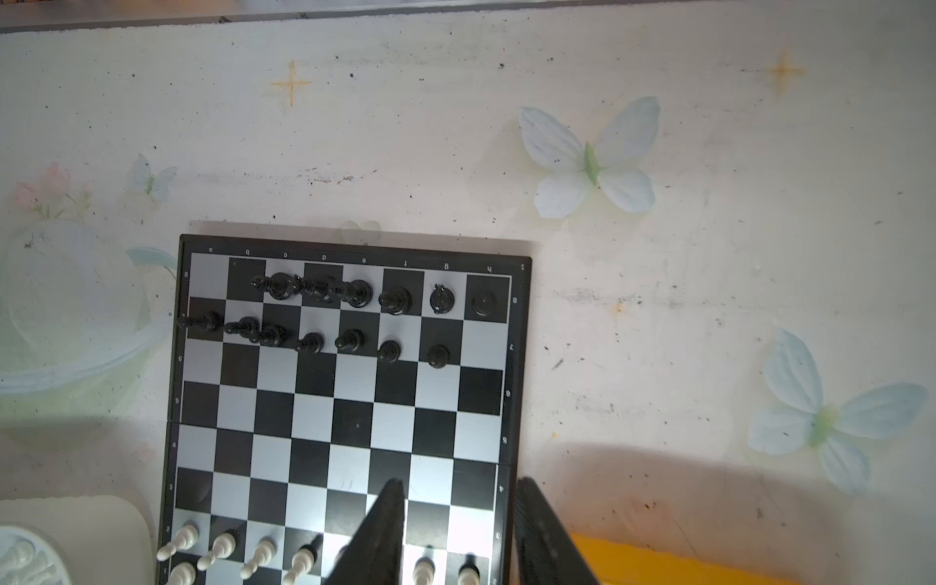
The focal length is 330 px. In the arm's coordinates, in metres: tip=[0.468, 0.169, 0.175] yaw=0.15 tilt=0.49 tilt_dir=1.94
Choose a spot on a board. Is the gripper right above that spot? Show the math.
Board: pixel (355, 420)
Going straight down, the gripper lands at: (479, 384)
Gap right in the picture ≈ -0.094 m
Gap up in the picture ≈ -0.026 m
Picture right, in the arm's axes = (cos(yaw), sin(yaw)) = (cos(0.15), sin(0.15)) = (0.989, 0.149)
Picture up, in the arm's axes = (-sin(yaw), cos(yaw)) = (-0.149, 0.989)
Move = gap right × picture right + gap up × picture up = -0.094 × (0.989, 0.149) + (-0.026) × (-0.149, 0.989) = (-0.089, -0.040) m
New position = tip + move = (0.468, 0.169) + (-0.089, -0.040) = (0.379, 0.129) m
Length of the move = √((-0.089)² + (-0.040)²) = 0.098 m
Lined up (within 0.02 m)? 0.098 ≥ 0.02, so no
